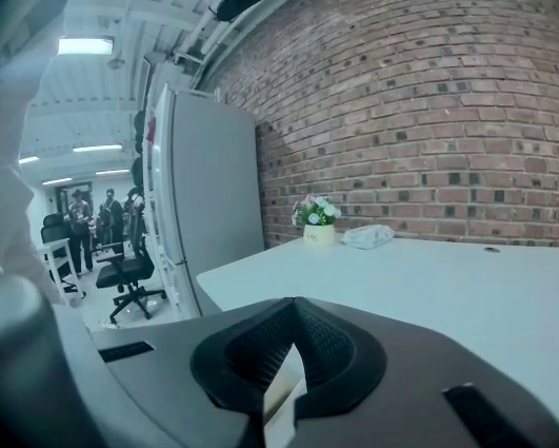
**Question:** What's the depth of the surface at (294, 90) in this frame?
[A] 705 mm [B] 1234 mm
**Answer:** [A]

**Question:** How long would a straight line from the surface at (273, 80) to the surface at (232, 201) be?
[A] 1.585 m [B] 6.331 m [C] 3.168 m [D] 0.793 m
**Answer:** [D]

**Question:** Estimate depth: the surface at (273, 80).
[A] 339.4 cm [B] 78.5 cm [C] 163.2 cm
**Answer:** [B]

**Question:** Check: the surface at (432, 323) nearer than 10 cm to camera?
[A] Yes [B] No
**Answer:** [B]

